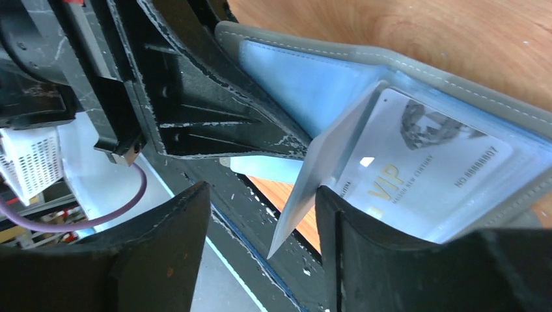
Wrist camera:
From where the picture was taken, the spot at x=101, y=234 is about 80 millimetres away.
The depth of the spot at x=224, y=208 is 312 millimetres.
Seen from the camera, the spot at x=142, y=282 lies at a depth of 72 millimetres.
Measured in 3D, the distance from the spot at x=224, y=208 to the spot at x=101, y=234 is 235 millimetres.
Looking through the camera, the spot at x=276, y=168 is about 169 millimetres away.
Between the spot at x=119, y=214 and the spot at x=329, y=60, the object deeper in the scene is the spot at x=119, y=214.
